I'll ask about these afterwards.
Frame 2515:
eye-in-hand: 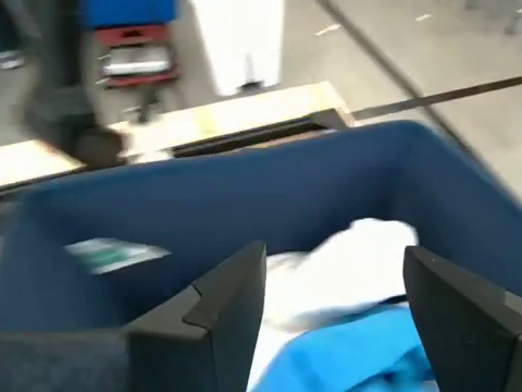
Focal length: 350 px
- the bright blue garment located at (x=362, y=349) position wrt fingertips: 2.1 cm right, 8.3 cm down, 4.9 cm forward
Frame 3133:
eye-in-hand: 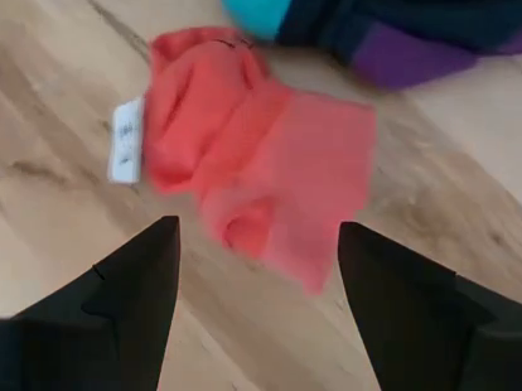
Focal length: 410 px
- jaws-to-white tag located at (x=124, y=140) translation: 5.4 cm left, 0.4 cm up, 7.5 cm forward
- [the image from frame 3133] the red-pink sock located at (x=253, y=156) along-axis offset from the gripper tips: 3.8 cm
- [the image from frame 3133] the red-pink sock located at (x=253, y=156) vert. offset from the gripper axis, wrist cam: 0.9 cm up
